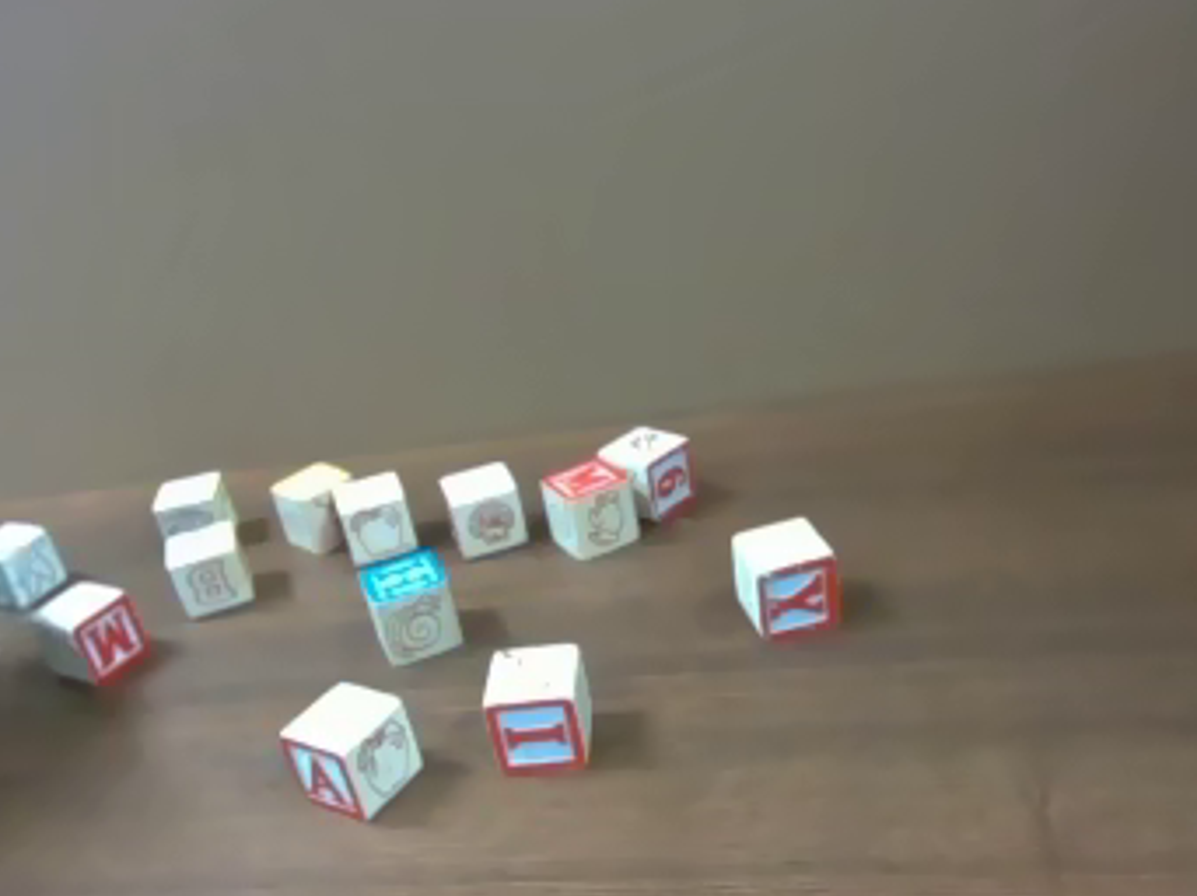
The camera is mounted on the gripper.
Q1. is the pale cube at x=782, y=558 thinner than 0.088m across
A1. yes

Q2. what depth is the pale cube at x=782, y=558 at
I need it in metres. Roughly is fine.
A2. 0.40m

